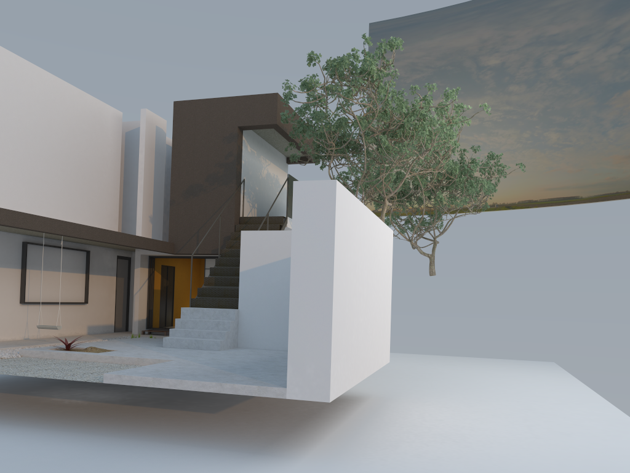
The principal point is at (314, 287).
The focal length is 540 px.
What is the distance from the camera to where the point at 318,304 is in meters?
5.79

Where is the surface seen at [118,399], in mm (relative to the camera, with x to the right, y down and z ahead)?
(-3198, 1812, 8836)

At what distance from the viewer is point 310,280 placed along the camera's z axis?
5.82 m

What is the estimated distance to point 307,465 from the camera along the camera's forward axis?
18.4ft

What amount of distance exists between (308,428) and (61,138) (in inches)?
363

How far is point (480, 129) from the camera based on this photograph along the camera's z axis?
22244 millimetres

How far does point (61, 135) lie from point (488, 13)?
59.1ft

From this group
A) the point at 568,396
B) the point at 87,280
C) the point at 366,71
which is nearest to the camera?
the point at 366,71

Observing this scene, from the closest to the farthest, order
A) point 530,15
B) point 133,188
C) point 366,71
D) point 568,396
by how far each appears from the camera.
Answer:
1. point 366,71
2. point 568,396
3. point 133,188
4. point 530,15

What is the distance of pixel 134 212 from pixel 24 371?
8402 millimetres

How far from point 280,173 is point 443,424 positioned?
996cm

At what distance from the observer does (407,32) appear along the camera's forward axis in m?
24.0

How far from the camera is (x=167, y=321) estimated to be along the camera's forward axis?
1523 centimetres

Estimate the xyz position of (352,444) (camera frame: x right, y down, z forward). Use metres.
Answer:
(0.44, 1.87, 6.49)

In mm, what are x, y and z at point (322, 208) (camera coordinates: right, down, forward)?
(82, -848, 5809)

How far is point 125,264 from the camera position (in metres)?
14.7

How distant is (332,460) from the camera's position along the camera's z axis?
5839 mm

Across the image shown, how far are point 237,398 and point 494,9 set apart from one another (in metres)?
20.3

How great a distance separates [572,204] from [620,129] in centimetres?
289

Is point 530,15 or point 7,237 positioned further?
point 530,15

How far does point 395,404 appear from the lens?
9.15 meters

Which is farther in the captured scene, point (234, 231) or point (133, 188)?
point (133, 188)

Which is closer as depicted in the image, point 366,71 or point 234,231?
point 366,71
